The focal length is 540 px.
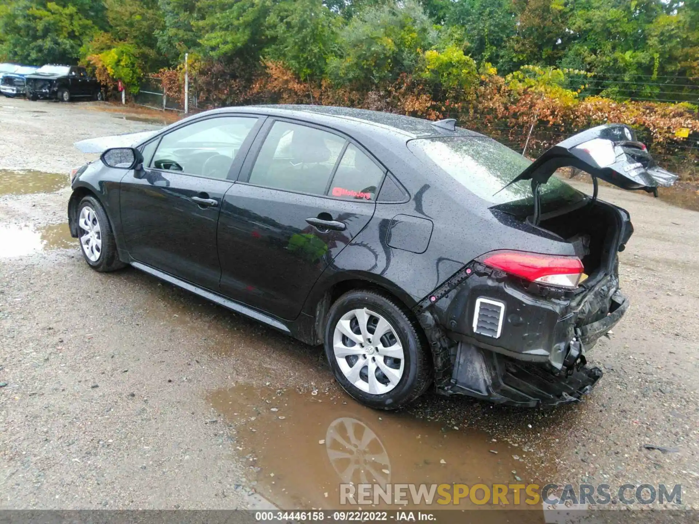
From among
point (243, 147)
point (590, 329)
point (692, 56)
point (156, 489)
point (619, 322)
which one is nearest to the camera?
point (156, 489)

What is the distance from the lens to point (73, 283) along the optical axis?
480 cm

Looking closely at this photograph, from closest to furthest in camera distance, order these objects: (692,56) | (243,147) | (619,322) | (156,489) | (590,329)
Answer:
(156,489) → (590,329) → (243,147) → (619,322) → (692,56)

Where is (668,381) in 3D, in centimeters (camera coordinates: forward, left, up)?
(386, -229, -86)

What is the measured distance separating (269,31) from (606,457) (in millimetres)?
18704

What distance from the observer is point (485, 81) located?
13867 mm

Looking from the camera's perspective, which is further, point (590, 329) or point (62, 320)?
point (62, 320)

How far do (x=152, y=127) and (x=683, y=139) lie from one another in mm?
15029

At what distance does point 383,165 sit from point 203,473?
198 centimetres

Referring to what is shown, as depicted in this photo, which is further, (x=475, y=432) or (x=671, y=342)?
(x=671, y=342)

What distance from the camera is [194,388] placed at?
3.42m

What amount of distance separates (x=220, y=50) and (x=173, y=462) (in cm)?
1933

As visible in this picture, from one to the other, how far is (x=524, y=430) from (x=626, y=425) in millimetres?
663

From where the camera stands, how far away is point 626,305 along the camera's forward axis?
357 centimetres

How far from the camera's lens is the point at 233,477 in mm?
2713

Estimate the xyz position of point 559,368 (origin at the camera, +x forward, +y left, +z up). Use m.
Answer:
(2.92, -1.14, -0.58)

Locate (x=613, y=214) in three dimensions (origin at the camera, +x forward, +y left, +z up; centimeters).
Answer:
(339, -167, 30)

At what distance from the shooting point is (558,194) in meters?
3.43

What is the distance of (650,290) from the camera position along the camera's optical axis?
5.62 metres

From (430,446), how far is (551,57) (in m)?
21.2

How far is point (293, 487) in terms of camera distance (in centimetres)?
268

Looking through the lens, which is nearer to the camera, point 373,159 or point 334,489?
point 334,489

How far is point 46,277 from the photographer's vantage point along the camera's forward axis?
16.1 ft
